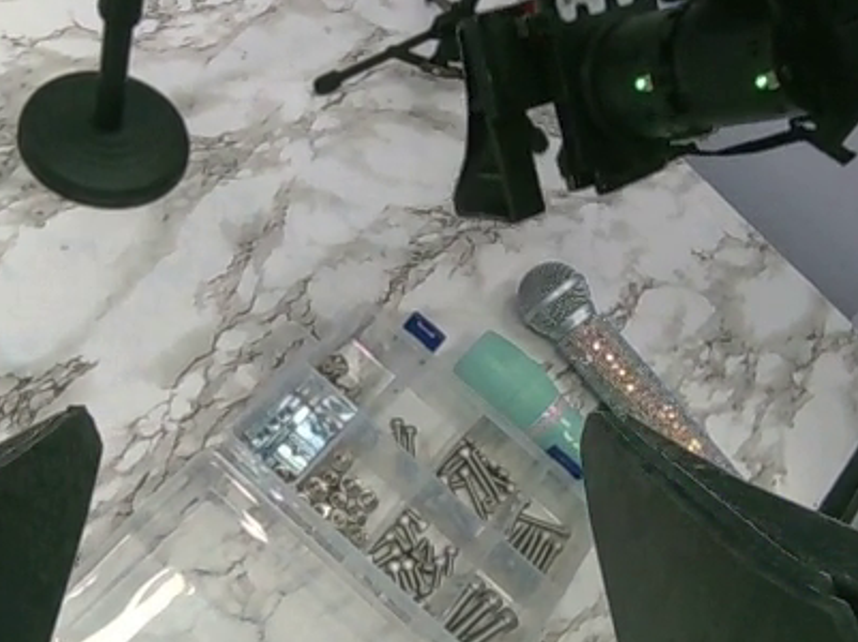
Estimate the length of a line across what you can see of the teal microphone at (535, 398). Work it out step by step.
Real span ≈ 3.5 cm
Endpoints: (514, 423), (551, 381)
Apparent span = sqrt((551 - 514)^2 + (423 - 381)^2) = 56 px
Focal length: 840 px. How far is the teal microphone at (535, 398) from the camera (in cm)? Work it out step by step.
Distance from the camera = focal length * real span / apparent span = 840 * 3.5 / 56 = 52.5 cm
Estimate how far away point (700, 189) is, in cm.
76.3
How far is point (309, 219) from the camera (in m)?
0.589
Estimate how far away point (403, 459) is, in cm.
51.3
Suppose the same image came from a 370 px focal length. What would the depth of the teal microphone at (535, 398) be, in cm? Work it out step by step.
Distance from the camera = focal length * real span / apparent span = 370 * 3.5 / 56 = 23.1 cm
